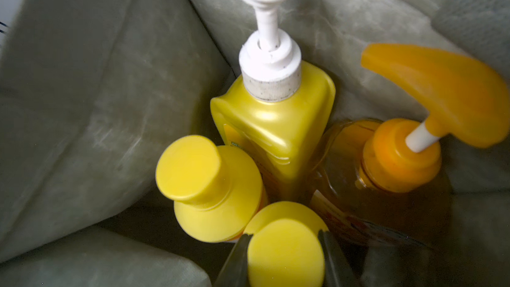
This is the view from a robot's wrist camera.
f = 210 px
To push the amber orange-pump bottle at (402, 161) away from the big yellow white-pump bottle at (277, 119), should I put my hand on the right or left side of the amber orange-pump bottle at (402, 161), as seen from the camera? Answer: left
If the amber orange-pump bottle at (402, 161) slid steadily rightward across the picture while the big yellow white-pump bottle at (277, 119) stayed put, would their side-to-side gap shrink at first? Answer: no
